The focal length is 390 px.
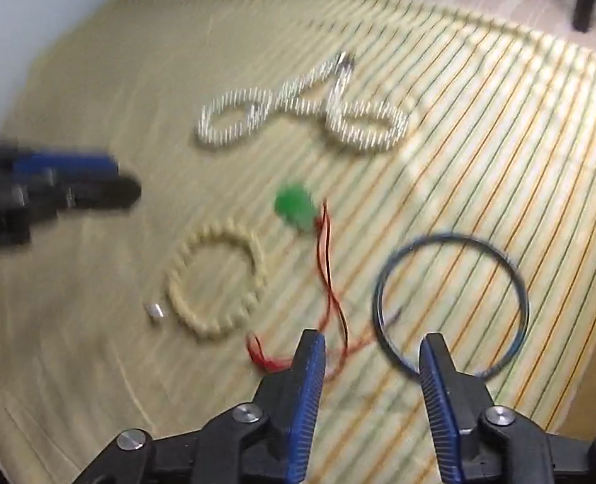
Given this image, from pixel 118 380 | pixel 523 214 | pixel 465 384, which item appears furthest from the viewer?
pixel 118 380

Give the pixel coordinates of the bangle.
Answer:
(450,301)

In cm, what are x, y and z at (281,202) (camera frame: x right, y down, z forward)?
(-0.9, -2.1, 20.6)

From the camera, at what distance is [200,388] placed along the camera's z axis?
0.585 feet

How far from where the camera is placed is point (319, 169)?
8.20 inches

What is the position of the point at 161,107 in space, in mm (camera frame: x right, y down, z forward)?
(-107, -100, 271)

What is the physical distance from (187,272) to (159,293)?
0.070ft

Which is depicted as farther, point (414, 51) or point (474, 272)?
point (414, 51)

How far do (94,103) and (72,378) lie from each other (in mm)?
234

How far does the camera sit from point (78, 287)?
22.7 centimetres

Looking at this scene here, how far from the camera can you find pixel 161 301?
0.205 meters

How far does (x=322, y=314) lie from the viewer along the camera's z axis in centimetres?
17.6

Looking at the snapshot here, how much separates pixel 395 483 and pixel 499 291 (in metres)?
0.097

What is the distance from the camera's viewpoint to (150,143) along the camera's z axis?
257mm

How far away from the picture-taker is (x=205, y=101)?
0.851 ft

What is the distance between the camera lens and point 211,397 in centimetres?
17.5

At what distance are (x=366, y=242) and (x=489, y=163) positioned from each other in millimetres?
78

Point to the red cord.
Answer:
[329, 298]

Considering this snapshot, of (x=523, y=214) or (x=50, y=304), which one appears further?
(x=50, y=304)
